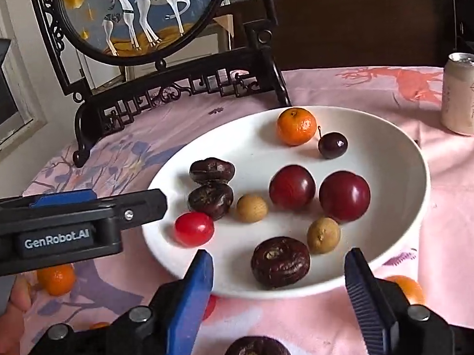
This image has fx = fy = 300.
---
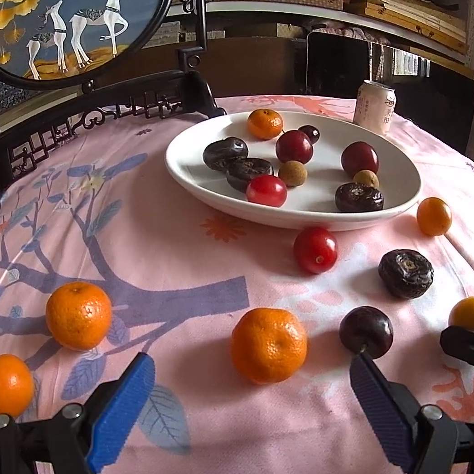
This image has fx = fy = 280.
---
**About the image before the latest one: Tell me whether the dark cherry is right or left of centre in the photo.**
Right.

